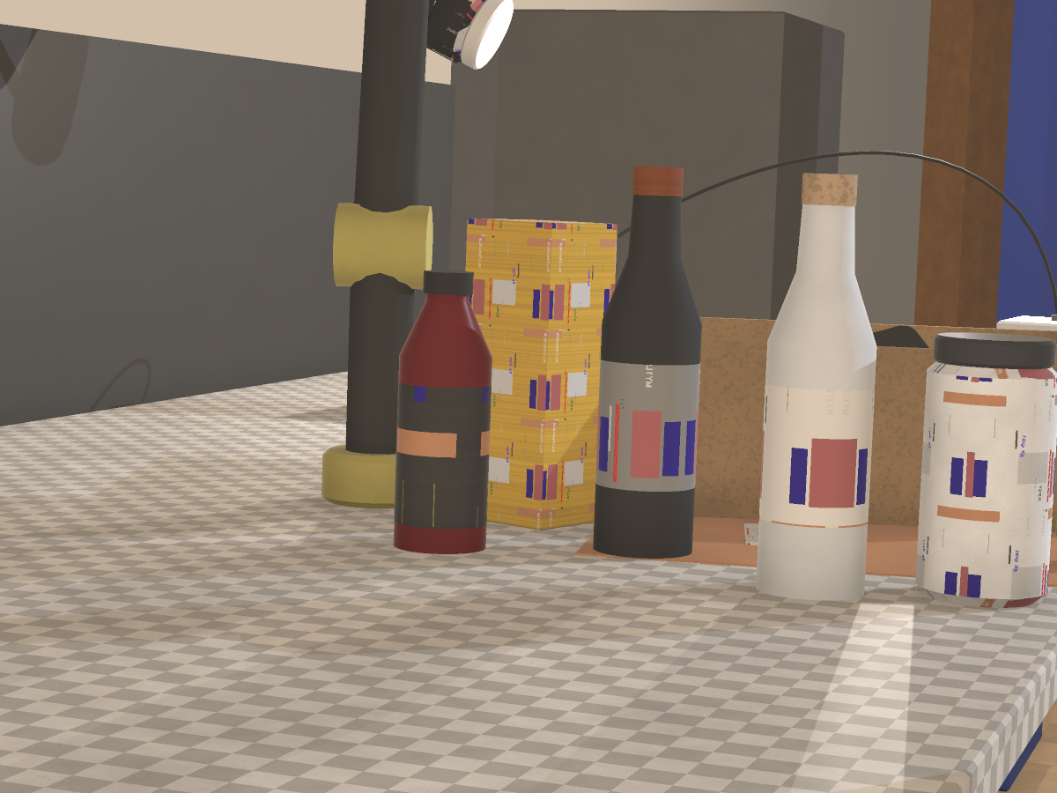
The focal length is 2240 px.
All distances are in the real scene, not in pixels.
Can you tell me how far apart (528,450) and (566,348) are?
0.070 meters

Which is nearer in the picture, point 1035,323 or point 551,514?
point 551,514

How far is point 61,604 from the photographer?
113.3 cm

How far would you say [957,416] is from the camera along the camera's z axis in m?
1.209

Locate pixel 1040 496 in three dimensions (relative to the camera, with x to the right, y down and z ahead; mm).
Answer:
(277, 54, 1213)

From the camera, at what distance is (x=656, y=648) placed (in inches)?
42.39

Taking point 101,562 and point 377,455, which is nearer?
point 101,562

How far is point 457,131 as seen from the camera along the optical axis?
3.915 meters

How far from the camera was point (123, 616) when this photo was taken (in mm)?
1108

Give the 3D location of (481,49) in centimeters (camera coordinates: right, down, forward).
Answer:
(-4.0, -29.3, 189.6)

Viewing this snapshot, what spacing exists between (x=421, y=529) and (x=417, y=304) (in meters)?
1.378

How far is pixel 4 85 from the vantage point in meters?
1.847

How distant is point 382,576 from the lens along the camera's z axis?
1.243 meters

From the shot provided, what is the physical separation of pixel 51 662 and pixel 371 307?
0.534m

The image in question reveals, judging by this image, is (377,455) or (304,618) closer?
(304,618)

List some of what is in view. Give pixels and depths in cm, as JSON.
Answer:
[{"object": "jar", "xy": [469, 29], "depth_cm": 188.1}, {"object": "bottle", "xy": [649, 385], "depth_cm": 131.7}]

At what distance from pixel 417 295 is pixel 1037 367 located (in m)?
1.537

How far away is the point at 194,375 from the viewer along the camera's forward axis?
2.182 m
